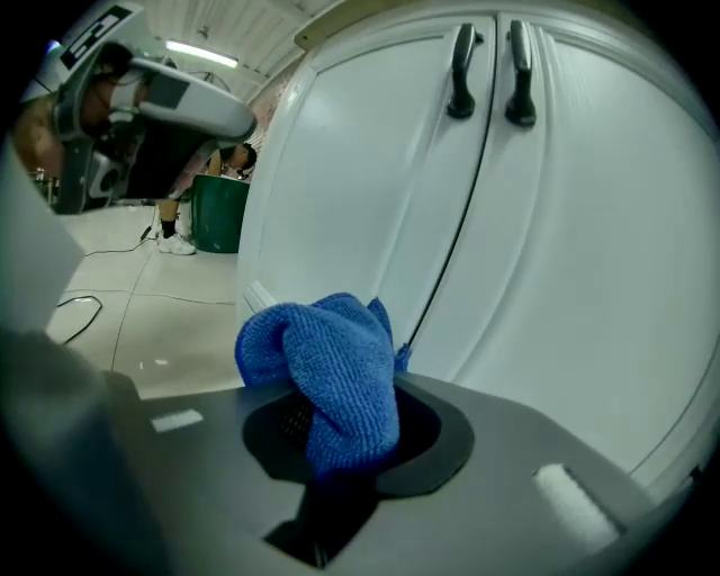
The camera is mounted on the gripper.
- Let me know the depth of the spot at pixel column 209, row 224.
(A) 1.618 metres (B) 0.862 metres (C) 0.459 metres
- B
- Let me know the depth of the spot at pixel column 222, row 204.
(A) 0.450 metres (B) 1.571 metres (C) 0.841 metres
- C
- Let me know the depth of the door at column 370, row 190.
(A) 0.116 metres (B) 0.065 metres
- A
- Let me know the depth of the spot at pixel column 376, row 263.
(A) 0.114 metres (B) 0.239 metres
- A
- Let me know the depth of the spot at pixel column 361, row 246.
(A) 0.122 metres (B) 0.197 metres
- A
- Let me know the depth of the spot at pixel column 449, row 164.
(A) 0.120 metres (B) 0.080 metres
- B
